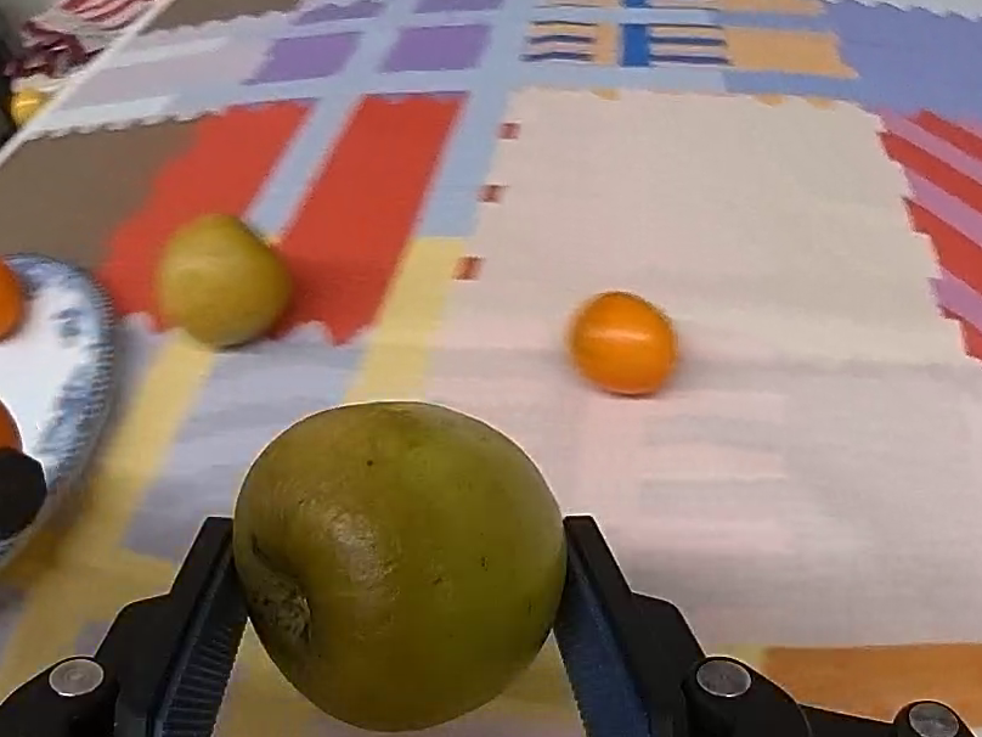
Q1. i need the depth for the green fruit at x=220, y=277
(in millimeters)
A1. 258 millimeters

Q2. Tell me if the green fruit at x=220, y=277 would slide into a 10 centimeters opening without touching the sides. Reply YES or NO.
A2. YES

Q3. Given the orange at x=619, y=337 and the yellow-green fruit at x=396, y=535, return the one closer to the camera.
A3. the yellow-green fruit

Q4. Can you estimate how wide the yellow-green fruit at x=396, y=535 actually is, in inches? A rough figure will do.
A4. 2 inches

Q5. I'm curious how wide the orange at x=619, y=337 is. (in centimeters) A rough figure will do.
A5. 3 centimeters

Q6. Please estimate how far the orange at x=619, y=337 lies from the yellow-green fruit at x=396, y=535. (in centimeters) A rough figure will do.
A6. 15 centimeters

